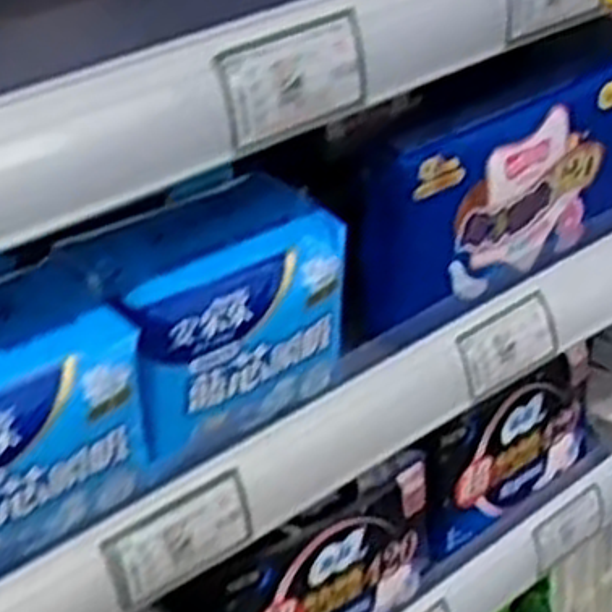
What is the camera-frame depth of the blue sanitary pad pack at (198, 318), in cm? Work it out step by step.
Opposite edges: (279, 181), (155, 477)
Physical span across the line of sight ≈ 13.3 cm
Apparent span = √((279 - 155)² + (477 - 181)²) = 321 px
Focal length ≈ 1190 px
Depth = focal length · physical span / apparent span = 1190 · 13.3 / 321 = 49.3 cm
